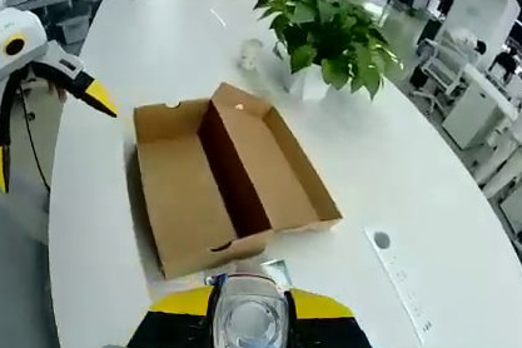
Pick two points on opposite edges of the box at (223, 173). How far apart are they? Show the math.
Real size ≈ 31.3 cm
Endpoints: (144, 196), (302, 151)
Apparent size = √((302 − 144)² + (196 − 151)²) = 164 px
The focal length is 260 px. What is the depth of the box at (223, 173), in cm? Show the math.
Depth = focal length × real size / apparent size = 260 × 31.3 / 164 = 49.6 cm
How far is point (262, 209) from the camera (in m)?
0.36
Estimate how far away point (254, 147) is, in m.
0.48
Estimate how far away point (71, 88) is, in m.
0.23
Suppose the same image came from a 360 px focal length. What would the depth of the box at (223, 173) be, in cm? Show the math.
Depth = focal length × real size / apparent size = 360 × 31.3 / 164 = 68.7 cm
